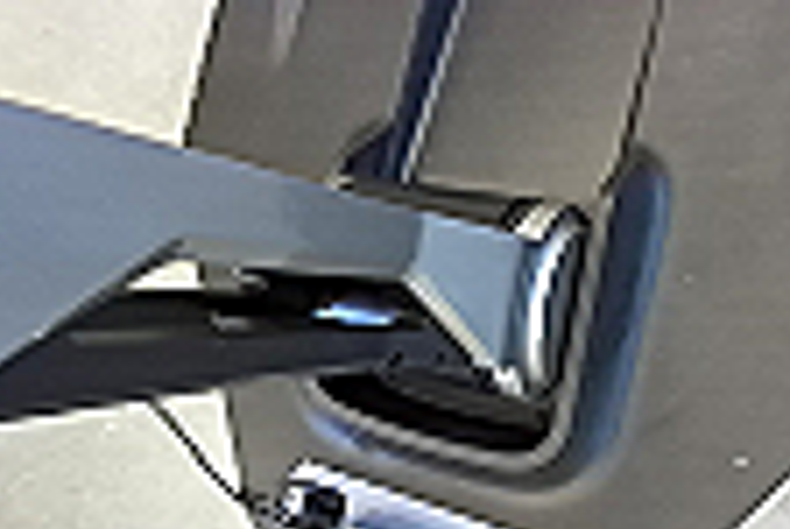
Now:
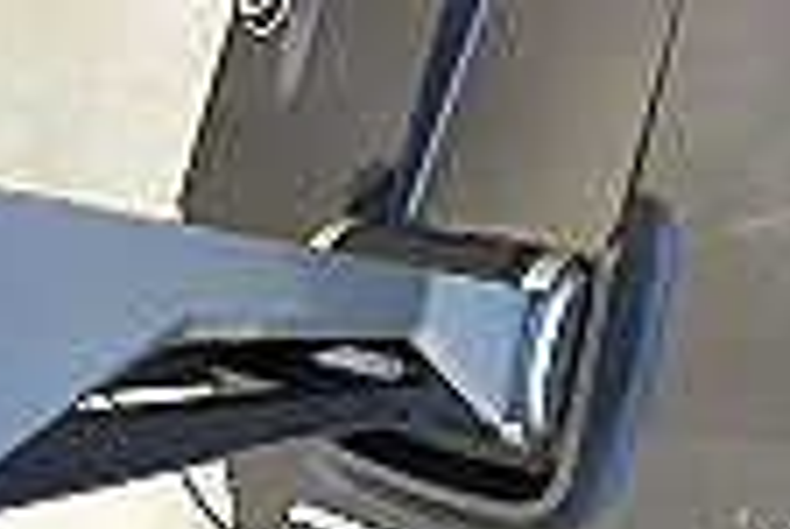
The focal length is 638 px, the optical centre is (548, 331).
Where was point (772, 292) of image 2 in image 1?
[766, 239]
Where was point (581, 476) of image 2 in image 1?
[581, 419]
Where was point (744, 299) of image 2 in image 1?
[738, 247]
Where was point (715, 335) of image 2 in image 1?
[710, 283]
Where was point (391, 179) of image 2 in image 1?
[385, 140]
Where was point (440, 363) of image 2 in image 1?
[434, 305]
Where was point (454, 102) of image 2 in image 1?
[447, 63]
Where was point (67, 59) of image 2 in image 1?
[63, 37]
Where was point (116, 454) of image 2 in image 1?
[116, 374]
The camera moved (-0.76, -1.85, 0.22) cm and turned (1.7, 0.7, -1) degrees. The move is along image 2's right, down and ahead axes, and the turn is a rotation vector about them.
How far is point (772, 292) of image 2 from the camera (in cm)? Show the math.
In image 1: (766, 239)
Lens distortion: small
Without the rotation = (766, 239) rotated by (-1.7, -0.7, 1) degrees = (758, 262)
Disparity in y = 262 - 292 = -30 px
Pixels from centre = 262 - 331 = -69 px
Depth = (focal length · move down - pixels from centre · move ahead) / disparity = (638 · (-1.85) - (-69) · 0.22) / (-30) = (-1180.3 - (-15.18)) / (-30) = -1165.12 / (-30) = 38.8 cm
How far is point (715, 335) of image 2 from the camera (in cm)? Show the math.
In image 1: (710, 283)
Lens distortion: small
Without the rotation = (710, 283) rotated by (-1.7, -0.7, 1) degrees = (702, 305)
Disparity in y = 305 - 335 = -30 px
Pixels from centre = 305 - 331 = -26 px
Depth = (focal length · move down - pixels from centre · move ahead) / disparity = (638 · (-1.85) - (-26) · 0.22) / (-30) = (-1180.3 - (-5.72)) / (-30) = -1174.58 / (-30) = 39.2 cm
